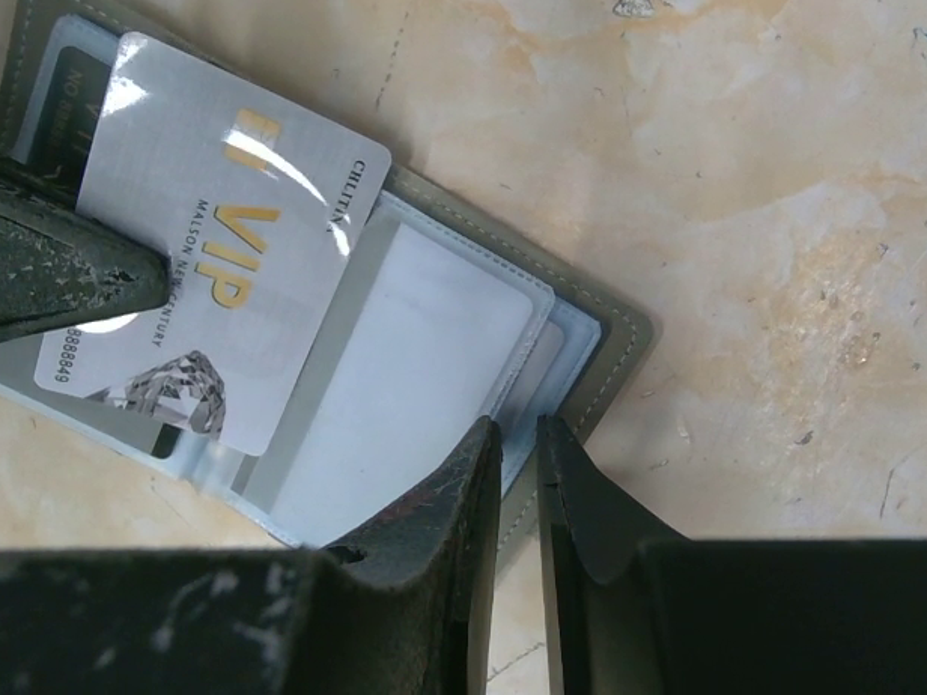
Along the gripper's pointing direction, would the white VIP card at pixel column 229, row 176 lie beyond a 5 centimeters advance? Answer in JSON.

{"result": false}

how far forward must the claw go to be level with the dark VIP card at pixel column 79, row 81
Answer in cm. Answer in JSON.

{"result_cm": 6.1}

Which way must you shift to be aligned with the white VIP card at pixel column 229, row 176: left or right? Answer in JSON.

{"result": "left"}

